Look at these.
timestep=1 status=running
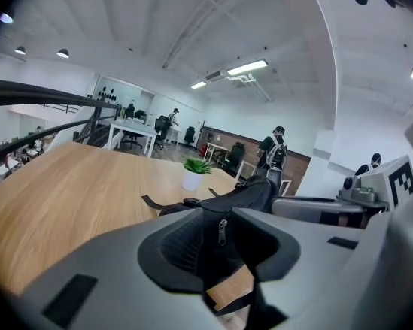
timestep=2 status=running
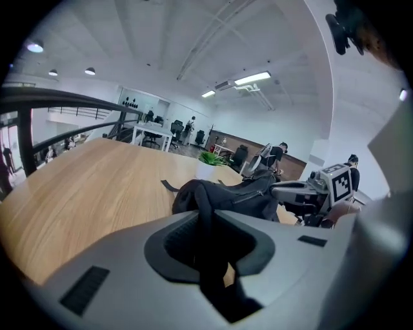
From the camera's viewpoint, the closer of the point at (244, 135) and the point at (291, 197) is the point at (291, 197).
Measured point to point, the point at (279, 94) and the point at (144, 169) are 3.68 m apart.
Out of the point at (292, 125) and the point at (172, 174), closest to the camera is the point at (172, 174).
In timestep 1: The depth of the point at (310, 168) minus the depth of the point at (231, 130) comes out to -2.05 m.
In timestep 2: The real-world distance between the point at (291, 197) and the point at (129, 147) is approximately 0.79 m.
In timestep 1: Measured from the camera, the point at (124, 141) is 2.81 m away.
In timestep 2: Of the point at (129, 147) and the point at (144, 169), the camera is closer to the point at (144, 169).
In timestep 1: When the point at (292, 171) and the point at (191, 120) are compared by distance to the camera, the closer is the point at (292, 171).
